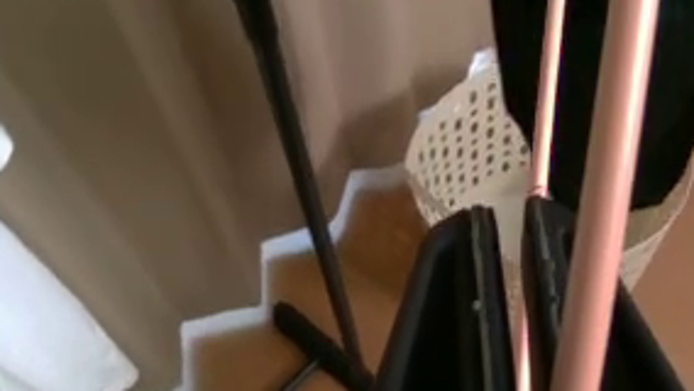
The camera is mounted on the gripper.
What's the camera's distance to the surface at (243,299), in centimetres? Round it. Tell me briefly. Looking through the camera, the surface at (243,299) is about 134 cm away.
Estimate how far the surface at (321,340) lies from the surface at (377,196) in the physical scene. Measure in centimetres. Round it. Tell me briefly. The distance of the surface at (377,196) from the surface at (321,340) is about 32 cm.
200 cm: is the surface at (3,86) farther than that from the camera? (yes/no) no
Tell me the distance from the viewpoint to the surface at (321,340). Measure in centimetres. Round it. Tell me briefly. The range from the camera to the surface at (321,340) is 127 cm.
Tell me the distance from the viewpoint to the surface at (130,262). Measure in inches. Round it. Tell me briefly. Seen from the camera, the surface at (130,262) lies at a depth of 45 in.
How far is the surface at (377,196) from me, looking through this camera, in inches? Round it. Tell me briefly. From where the picture was taken, the surface at (377,196) is about 58 in away.
